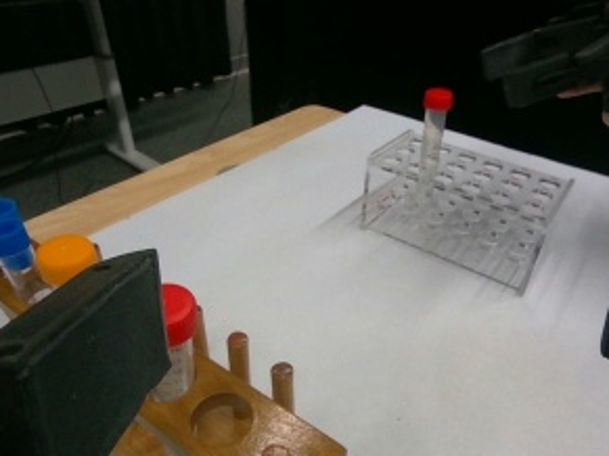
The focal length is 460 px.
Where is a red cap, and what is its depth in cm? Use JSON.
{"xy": [178, 302], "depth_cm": 15.4}
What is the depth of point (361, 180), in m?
0.500
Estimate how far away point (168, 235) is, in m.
0.402
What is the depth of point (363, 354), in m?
0.307
